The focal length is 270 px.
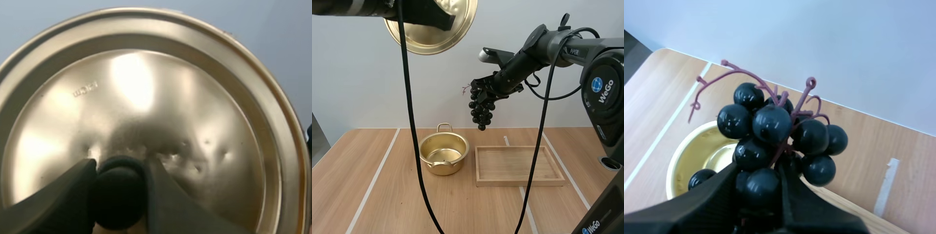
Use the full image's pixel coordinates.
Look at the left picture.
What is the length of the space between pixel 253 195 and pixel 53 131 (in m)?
0.110

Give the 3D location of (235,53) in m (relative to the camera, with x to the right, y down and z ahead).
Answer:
(0.038, -0.030, 0.128)

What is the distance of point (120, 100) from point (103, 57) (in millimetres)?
25

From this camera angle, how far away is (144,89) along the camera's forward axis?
0.466 feet

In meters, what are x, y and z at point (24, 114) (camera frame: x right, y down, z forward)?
(-0.072, -0.001, 0.144)

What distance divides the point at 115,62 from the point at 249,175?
9.2cm

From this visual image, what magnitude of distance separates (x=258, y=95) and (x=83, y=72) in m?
0.091

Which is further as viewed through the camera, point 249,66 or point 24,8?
point 24,8

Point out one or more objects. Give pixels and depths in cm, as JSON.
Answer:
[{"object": "gold lid", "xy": [131, 125], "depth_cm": 14.2}]

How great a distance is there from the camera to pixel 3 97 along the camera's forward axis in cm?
13.6

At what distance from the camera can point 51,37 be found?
0.134 meters

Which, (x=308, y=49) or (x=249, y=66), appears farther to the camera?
(x=308, y=49)

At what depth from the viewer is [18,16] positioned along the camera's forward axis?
35.6 centimetres

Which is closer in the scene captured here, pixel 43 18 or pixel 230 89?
pixel 230 89

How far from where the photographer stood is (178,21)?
127mm

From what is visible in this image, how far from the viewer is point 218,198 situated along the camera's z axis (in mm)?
139

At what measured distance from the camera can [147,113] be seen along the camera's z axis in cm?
14.2

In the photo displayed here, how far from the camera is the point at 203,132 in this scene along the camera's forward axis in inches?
5.61
